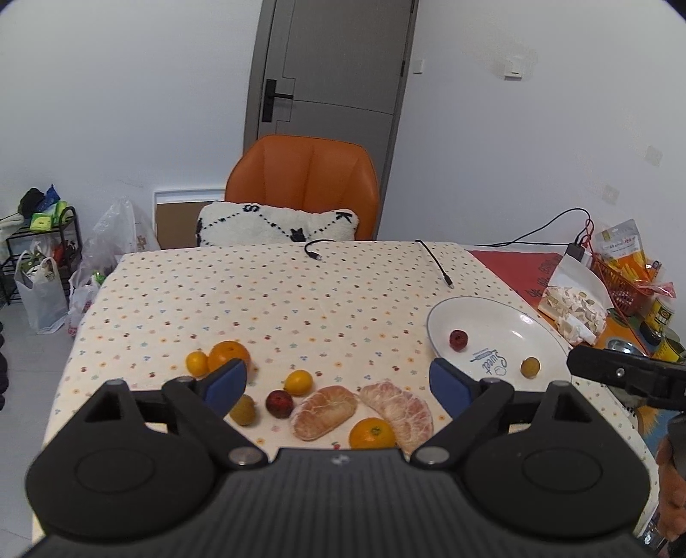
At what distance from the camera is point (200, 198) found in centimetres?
153.1

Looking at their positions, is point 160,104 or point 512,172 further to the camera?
point 160,104

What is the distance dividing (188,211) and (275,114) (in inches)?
27.19

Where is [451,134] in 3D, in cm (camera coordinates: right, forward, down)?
(53.5, 133.5, -72.8)

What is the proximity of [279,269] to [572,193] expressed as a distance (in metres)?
0.960

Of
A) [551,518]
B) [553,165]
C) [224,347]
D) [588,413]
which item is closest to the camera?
[551,518]

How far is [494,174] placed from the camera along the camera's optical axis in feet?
3.738

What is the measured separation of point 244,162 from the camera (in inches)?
36.36

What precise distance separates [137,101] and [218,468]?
5.928 ft

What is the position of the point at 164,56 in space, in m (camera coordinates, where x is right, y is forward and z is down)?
(-0.885, 1.114, -1.163)

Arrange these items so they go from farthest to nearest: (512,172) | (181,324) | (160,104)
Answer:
1. (160,104)
2. (512,172)
3. (181,324)

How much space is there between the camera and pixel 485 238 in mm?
1234

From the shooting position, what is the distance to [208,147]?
1.476 meters

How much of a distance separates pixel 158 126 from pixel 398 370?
5.470 ft

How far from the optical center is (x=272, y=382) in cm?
31.0

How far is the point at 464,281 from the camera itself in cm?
56.8

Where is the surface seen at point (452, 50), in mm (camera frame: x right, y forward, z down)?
(563, 1190, -1173)

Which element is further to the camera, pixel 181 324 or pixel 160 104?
pixel 160 104

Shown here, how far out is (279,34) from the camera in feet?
4.107

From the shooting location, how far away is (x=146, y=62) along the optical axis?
109.0 cm

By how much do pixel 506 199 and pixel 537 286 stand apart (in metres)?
0.634

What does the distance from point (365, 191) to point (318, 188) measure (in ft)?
0.531
